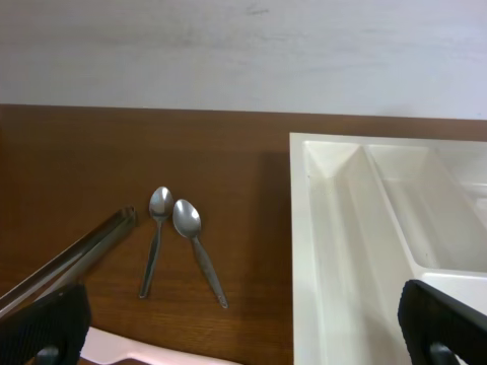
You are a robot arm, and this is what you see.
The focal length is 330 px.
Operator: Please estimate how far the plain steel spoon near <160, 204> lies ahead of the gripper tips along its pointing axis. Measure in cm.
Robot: 25.7 centimeters
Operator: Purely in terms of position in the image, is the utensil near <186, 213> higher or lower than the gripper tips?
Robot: Higher
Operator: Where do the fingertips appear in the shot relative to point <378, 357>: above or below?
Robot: Above
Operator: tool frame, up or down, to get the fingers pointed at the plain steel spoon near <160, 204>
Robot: Down
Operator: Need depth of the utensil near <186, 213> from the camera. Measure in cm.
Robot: 34.7 centimeters
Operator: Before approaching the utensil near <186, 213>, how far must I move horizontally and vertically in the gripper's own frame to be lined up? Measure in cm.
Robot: Left 6.4 centimeters, down 10.9 centimeters
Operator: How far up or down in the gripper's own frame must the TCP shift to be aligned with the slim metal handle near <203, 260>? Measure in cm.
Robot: Down 13.7 centimeters
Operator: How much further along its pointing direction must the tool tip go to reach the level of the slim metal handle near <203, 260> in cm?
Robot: 18.5 centimeters
